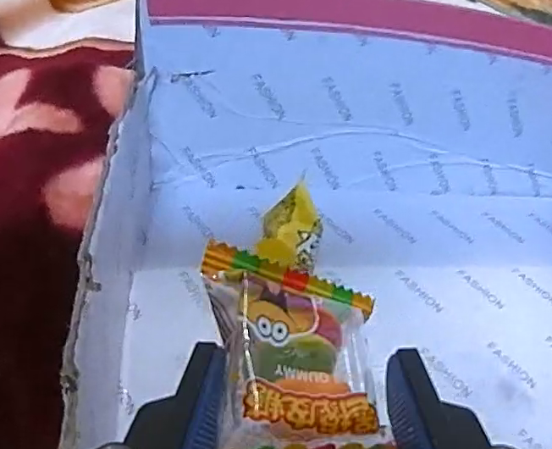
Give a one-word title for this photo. Candy
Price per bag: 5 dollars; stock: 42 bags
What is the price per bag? 5 dollars
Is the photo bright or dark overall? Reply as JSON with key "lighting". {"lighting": "bright"}
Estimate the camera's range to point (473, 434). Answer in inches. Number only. 3.3
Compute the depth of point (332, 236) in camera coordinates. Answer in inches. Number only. 8.0
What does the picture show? A gripper is positioned around a wrapped sweet in an open box, with a small yellow wrapped item behind it and a dark red patterned fabric to the left.
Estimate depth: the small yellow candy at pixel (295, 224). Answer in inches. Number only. 6.6
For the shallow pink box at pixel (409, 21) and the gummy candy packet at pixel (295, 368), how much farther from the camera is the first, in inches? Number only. 2.5
